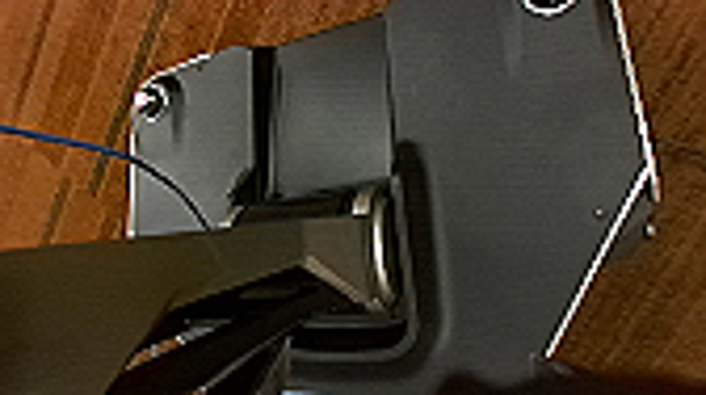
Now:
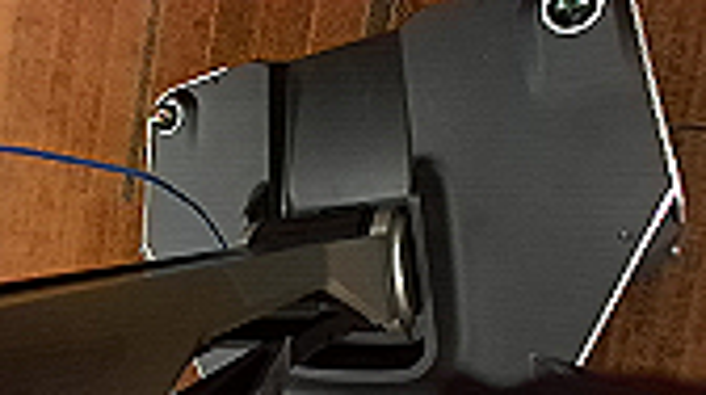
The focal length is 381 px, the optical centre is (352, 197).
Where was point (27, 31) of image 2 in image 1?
out of view
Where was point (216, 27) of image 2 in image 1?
out of view
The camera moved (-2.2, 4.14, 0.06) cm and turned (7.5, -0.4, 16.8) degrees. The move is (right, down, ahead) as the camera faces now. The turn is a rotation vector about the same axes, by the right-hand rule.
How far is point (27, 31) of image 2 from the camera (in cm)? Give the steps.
In image 1: out of view, so can't triangulate
Depth ≈ 116.5 cm
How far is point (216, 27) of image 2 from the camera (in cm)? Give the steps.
In image 1: out of view, so can't triangulate
Depth ≈ 88.8 cm
